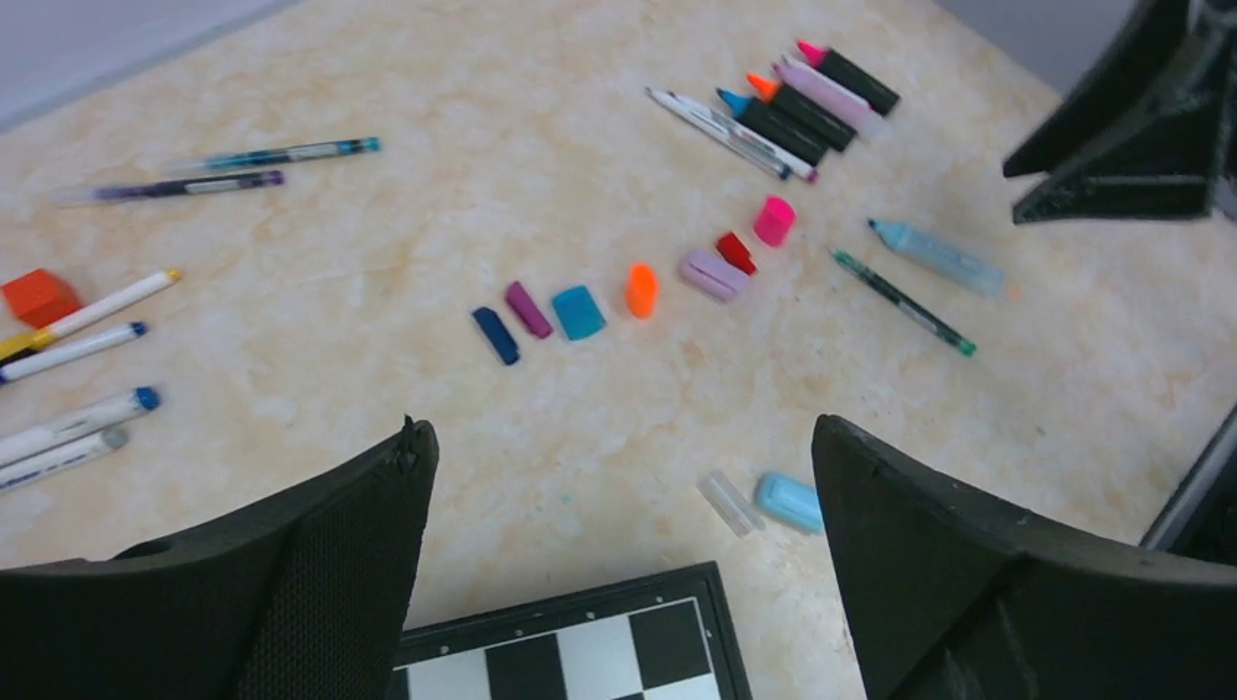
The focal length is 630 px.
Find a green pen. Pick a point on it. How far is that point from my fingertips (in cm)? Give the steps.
Where the fingertips would meet: at (628, 432), depth ≈ 14.9 cm
Green pen: at (857, 269), depth ≈ 45.1 cm
Ahead = object depth − fingertip depth = 45.1 − 14.9 = 30.2 cm
Right of the fingertips ≈ 16.3 cm
Down from the fingertips ≈ -7.7 cm
Distance = √(ahead² + right² + down²) = √(30.2² + 16.3² + (-7.7)²) = 35.2 cm
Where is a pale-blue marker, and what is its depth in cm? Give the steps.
Pixel: (908, 241)
Edges: (868, 221), (1004, 288)
Size in the image = √((1004 − 868)² + (288 − 221)²) = 152 px
Actual size ≈ 10.8 cm
Distance from the camera = focal length × actual size / size in the image = 630 × 10.8 / 152 = 44.8 cm
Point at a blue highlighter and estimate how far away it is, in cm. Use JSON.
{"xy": [788, 499], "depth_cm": 36.7}
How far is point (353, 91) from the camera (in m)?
0.474
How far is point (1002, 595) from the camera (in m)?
0.075
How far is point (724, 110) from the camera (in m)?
0.504
